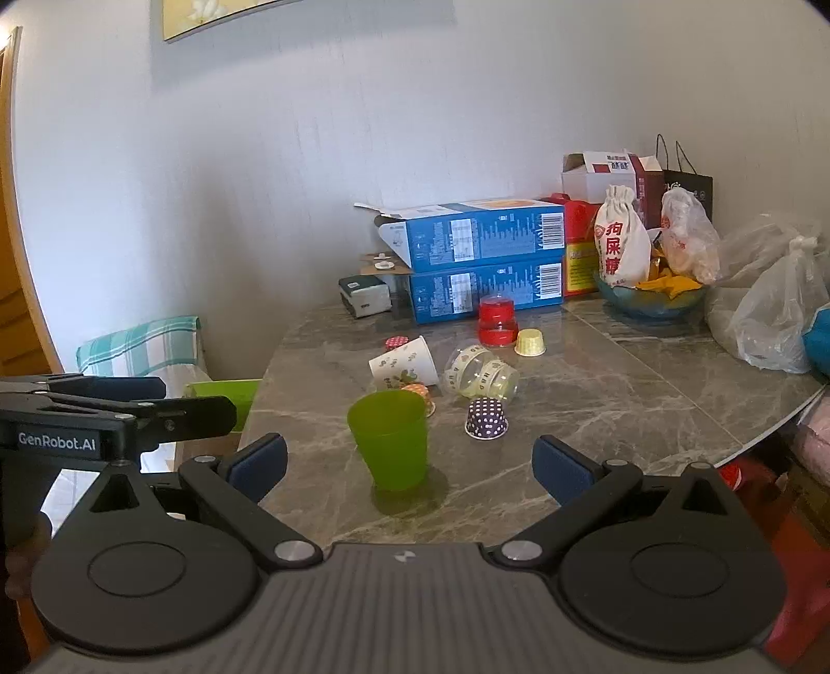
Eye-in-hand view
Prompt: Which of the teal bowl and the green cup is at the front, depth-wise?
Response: the green cup

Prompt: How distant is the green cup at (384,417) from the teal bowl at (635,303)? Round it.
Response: 48 cm

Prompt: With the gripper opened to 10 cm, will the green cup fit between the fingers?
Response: yes

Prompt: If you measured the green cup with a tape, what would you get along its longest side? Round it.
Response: 10 cm

